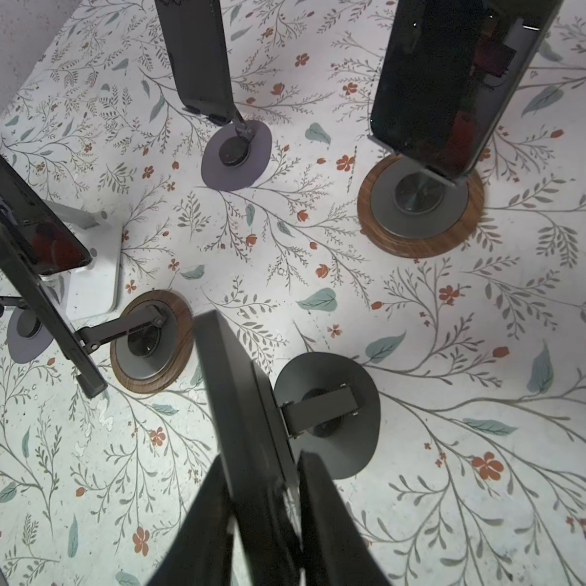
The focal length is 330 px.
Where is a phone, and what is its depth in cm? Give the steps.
Pixel: (462, 47)
Edges: (392, 28), (511, 94)
Span in pixels = sqrt((511 - 392)^2 + (94 - 28)^2) = 136 px
Actual span ≈ 7.1 cm
Distance from the camera = focal length * actual span / span in pixels = 330 * 7.1 / 136 = 17.2 cm
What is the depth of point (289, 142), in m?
0.334
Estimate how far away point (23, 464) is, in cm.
33.3
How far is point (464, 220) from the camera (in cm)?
24.5
